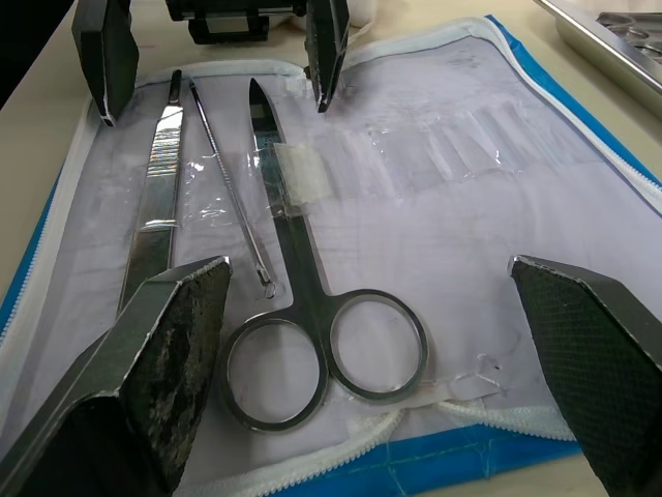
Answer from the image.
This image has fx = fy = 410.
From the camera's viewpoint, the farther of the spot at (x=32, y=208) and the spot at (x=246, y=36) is the spot at (x=246, y=36).
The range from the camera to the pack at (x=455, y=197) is one hundred twenty-two millimetres.
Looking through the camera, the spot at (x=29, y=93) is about one hundred sixty-two millimetres away.
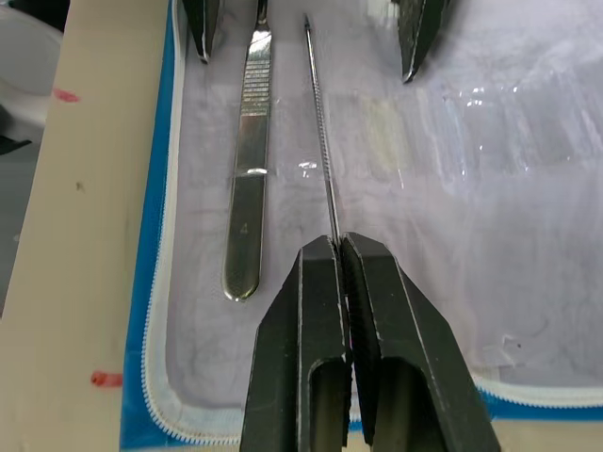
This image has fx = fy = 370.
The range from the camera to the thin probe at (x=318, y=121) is one hundred twenty-five millimetres.
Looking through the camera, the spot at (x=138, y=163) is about one hundred twenty millimetres away.
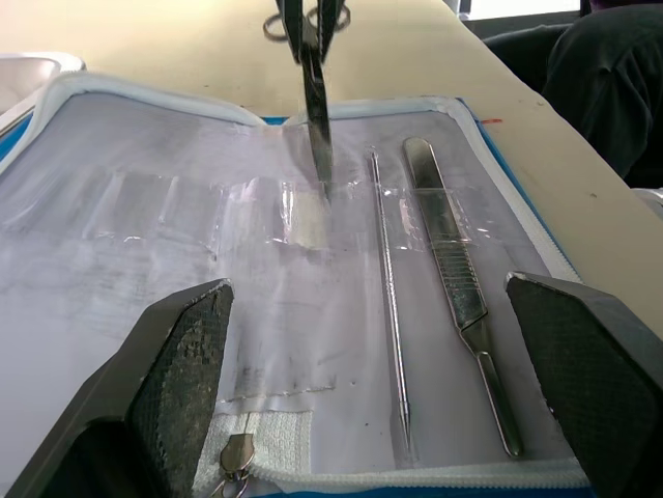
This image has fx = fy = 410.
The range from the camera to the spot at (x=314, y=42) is one hundred seventy-one millimetres.
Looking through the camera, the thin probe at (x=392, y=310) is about one hundred three millimetres away.
